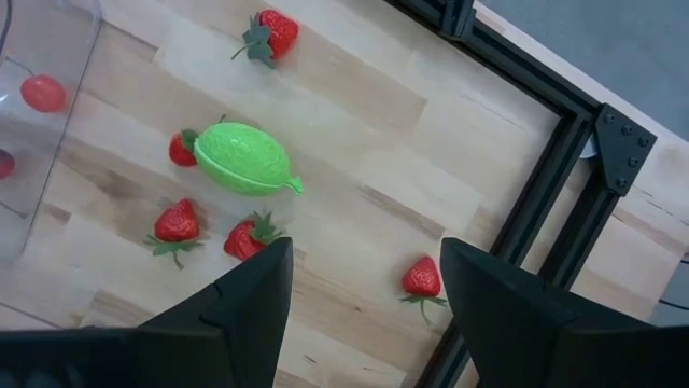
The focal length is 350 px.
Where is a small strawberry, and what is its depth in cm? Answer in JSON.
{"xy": [254, 233], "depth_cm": 26.7}
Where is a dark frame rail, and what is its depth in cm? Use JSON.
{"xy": [589, 119], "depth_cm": 30.0}
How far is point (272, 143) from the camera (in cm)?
25.8
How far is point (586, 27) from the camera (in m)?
1.209
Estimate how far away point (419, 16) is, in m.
0.287
